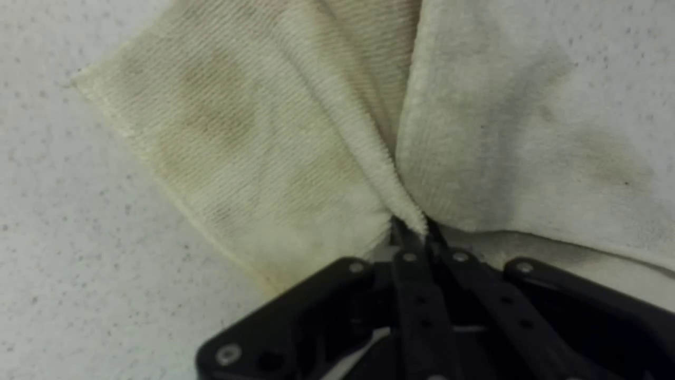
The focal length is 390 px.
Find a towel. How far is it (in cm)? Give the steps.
Location: (319, 116)
Edges: (132, 146), (632, 146)
Apparent size = 632 − 132 = 500 px
Physical size ≈ 21.3 cm
Distance = focal length × physical size / apparent size = 390 × 21.3 / 500 = 16.6 cm
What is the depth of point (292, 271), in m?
0.176
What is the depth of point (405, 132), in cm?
16.4
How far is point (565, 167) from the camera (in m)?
0.169
